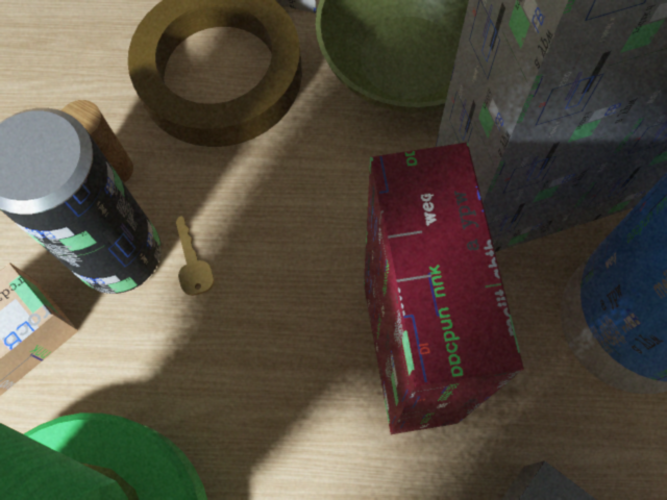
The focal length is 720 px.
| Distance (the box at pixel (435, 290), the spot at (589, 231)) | 8.8 in |
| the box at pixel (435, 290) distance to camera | 10.2 in |
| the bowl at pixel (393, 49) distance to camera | 19.3 in |
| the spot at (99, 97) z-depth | 19.2 in |
